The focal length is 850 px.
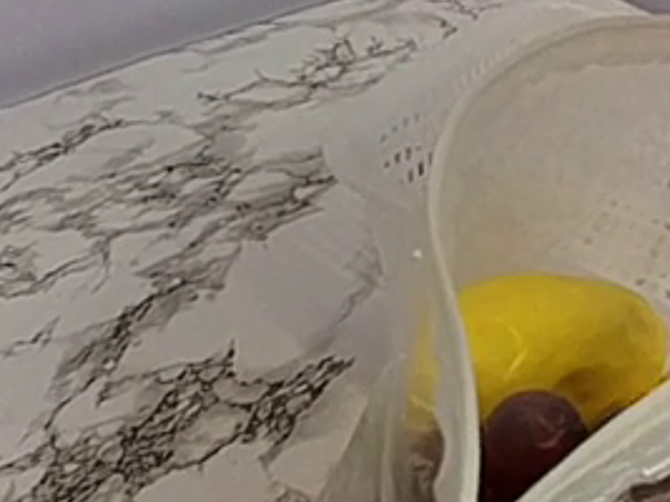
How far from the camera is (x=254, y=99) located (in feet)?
1.93

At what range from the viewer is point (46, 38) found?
0.58 meters

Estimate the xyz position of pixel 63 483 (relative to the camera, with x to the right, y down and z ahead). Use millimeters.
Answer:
(-115, 97, 336)

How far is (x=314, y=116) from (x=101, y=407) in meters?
0.28

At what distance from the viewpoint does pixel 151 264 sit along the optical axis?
446 millimetres

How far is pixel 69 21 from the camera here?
0.59 m

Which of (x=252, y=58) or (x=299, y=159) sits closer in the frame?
(x=299, y=159)

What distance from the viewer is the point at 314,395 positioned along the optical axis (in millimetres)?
384

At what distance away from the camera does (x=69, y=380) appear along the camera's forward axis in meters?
0.38

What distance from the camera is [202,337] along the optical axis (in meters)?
0.41

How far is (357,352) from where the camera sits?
0.41 meters

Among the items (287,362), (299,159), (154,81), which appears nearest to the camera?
(287,362)

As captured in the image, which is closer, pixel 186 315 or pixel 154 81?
pixel 186 315

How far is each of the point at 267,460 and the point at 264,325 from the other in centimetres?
8.2

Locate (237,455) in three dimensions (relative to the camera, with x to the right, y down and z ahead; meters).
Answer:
(-0.043, 0.087, 0.355)

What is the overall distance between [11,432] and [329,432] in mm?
142

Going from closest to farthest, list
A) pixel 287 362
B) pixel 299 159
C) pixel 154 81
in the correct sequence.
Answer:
pixel 287 362 < pixel 299 159 < pixel 154 81

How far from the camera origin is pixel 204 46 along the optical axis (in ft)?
2.11

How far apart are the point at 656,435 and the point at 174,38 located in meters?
0.63

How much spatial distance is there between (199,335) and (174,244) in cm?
7.1

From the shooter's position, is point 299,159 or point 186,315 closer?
point 186,315

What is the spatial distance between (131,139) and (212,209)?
0.304 feet

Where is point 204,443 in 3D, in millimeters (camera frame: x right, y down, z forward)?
(-57, 83, 360)
